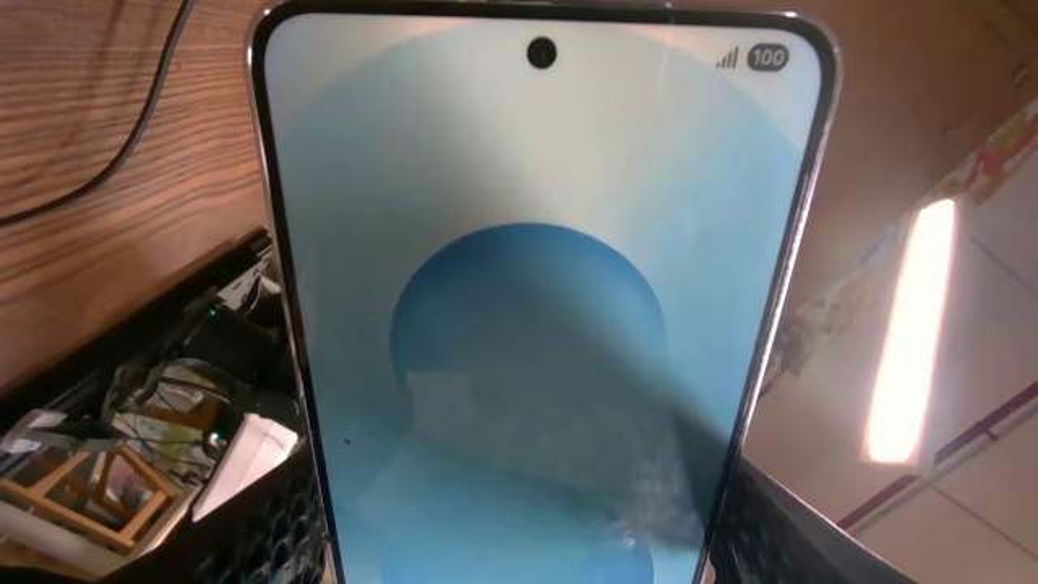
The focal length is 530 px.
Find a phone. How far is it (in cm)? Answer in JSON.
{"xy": [542, 159], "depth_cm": 6.8}
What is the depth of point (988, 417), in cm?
201.5
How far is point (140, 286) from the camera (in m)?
0.38
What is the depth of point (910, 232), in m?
2.06
